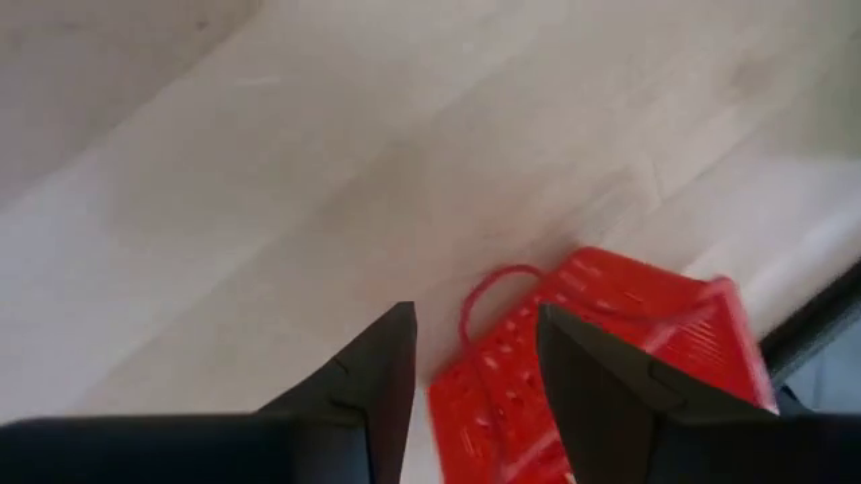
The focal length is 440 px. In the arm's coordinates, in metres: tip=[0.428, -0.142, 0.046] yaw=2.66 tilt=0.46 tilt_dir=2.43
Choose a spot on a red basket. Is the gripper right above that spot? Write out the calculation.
Red basket: at (623, 288)
Spot straight below the gripper: (403, 241)
Offset right in the picture: about 0.058 m
Offset up in the picture: about -0.009 m
Picture right, in the arm's axes = (cos(yaw), sin(yaw)) = (cos(2.66), sin(2.66)) = (-0.886, 0.463)
Picture up, in the arm's axes = (-sin(yaw), cos(yaw)) = (-0.463, -0.886)
Move = offset right * picture right + offset up * picture up = 0.058 * (-0.886, 0.463) + (-0.009) * (-0.463, -0.886) = (-0.047, 0.035) m
New position = tip + move = (0.428, -0.142) + (-0.047, 0.035) = (0.381, -0.107) m
Distance to move = sqrt((-0.047)^2 + 0.035^2) = 0.059 m
Lined up (within 0.02 m)? 0.059 >= 0.02, so no
